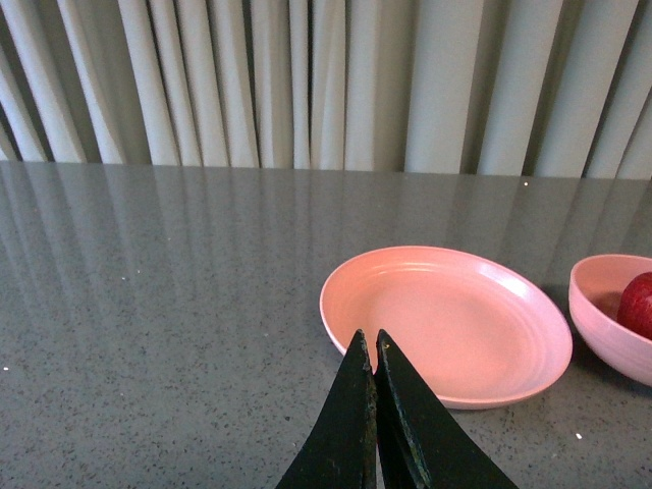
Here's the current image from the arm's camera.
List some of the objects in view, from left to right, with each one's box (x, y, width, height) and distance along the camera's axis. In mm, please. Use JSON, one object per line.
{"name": "white curtain", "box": [0, 0, 652, 179], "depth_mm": 645}
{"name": "pink oval plate", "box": [320, 247, 253, 163], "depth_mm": 335}
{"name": "pink bowl", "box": [568, 255, 84, 131], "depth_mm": 353}
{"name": "red apple", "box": [617, 272, 35, 68], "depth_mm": 308}

